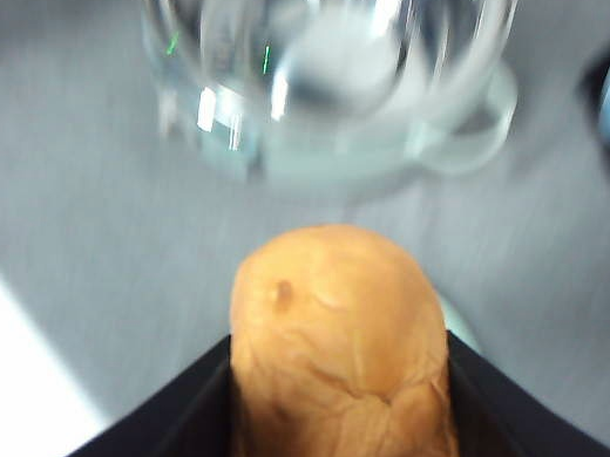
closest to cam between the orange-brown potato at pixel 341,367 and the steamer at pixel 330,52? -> Pretty sure it's the orange-brown potato.
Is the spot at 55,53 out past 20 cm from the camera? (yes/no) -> yes
